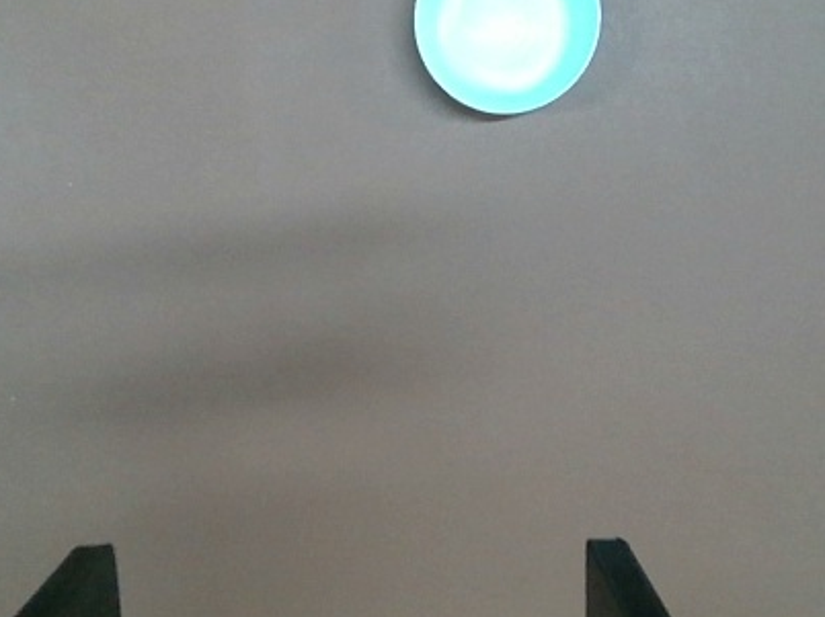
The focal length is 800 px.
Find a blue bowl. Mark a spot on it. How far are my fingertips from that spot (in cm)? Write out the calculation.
Where the fingertips would meet: at (353, 554), depth ≈ 16.4 cm
Blue bowl: at (507, 7), depth ≈ 54.9 cm
Ahead = object depth - fingertip depth = 54.9 - 16.4 = 38.5 cm
Right of the fingertips ≈ 8.2 cm
Down from the fingertips ≈ -23.9 cm
Straight-line distance = √(ahead² + right² + down²) = √(38.5² + 8.2² + (-23.9)²) = 46.1 cm
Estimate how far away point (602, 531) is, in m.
0.61
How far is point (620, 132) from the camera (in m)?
0.56
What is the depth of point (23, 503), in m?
0.62
